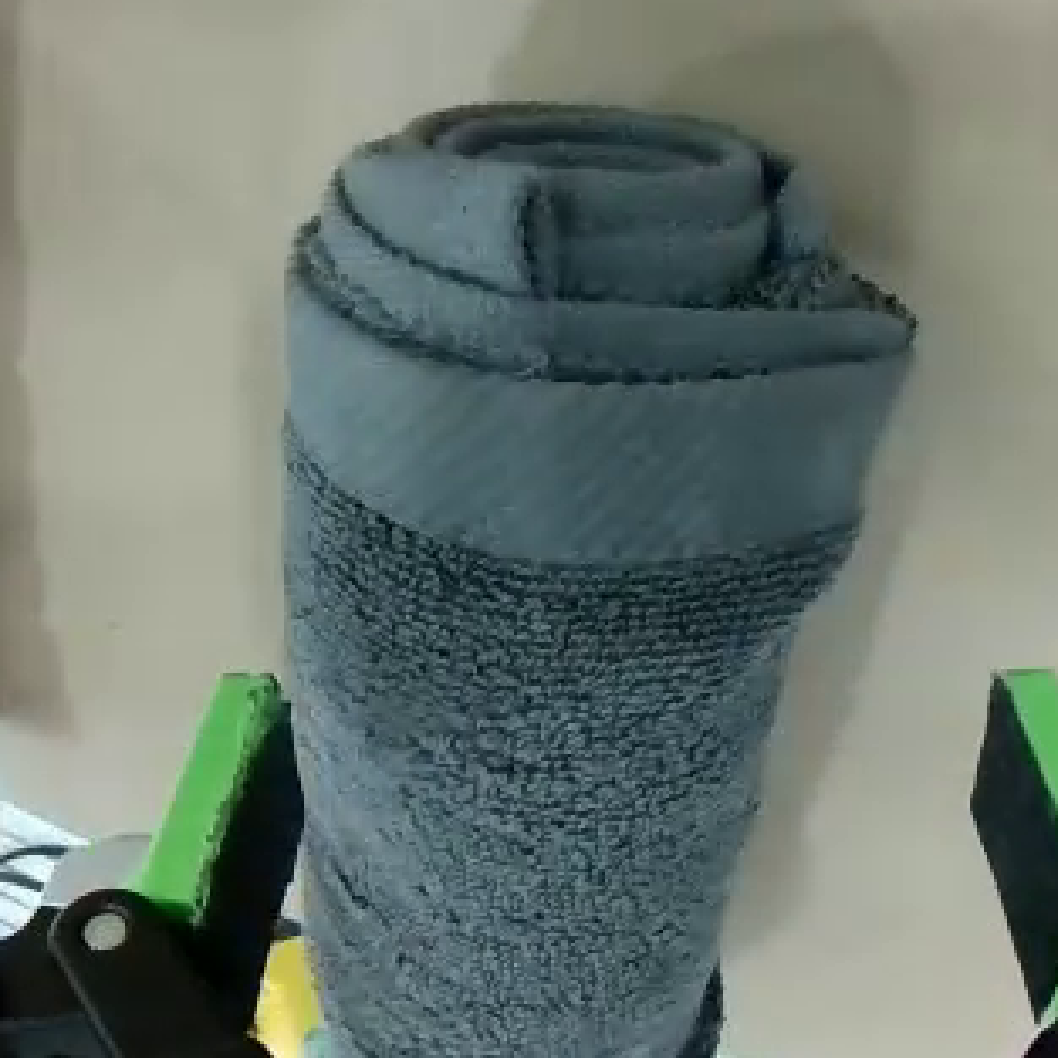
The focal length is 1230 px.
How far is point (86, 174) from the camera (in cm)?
21.4
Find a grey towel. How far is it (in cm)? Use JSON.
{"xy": [589, 366], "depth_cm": 12.8}
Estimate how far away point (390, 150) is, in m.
0.14
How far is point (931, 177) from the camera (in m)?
0.18
